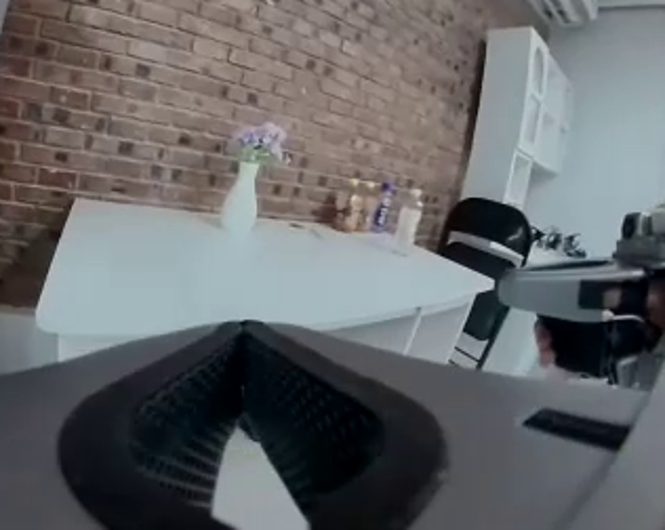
What's the difference between how far point (312, 152) is and how far the desk @ (203, 268) is from the camera?
514 millimeters.
Which has the larger depth value, point (522, 91) or point (99, 177)?
Point (522, 91).
Range to point (135, 335)?
367 millimeters.
